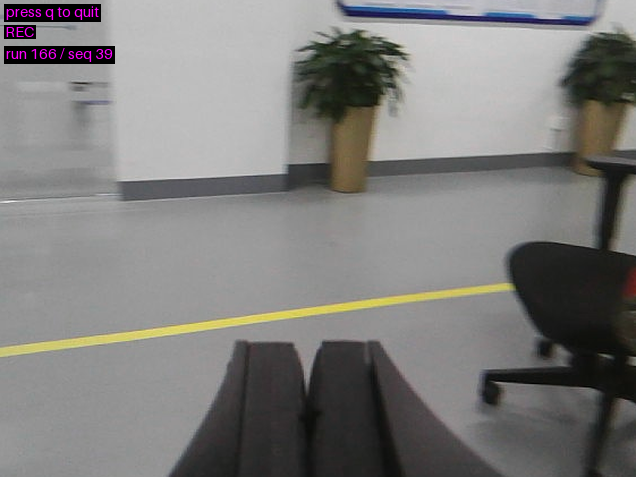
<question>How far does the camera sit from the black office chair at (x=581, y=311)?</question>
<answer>4.4 ft.</answer>
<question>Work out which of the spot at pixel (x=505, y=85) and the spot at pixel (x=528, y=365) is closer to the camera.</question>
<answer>The spot at pixel (x=528, y=365).</answer>
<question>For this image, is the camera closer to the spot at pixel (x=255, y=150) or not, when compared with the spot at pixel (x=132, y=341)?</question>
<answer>No.</answer>
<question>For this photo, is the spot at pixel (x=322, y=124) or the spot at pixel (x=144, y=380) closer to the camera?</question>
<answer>The spot at pixel (x=144, y=380).</answer>
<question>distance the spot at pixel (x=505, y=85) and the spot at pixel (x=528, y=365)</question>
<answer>8.9 ft.</answer>
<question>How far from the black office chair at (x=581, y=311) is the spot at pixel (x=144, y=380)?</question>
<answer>3.9 ft.</answer>
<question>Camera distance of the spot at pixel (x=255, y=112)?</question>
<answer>10.7 ft.</answer>
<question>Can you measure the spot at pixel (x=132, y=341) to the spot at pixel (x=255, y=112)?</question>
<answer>5.9 ft.</answer>
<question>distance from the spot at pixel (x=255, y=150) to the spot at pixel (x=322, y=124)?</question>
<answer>1.7 ft.</answer>
